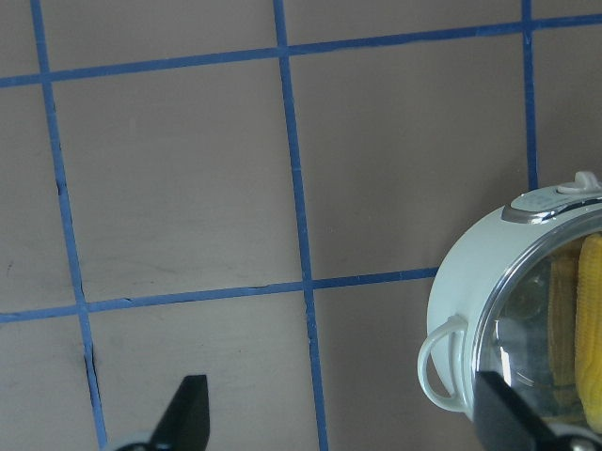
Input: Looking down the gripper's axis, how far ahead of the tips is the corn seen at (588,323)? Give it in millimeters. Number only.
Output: 216
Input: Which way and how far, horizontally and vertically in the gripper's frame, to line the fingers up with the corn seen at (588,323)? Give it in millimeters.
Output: 238 right; 51 down
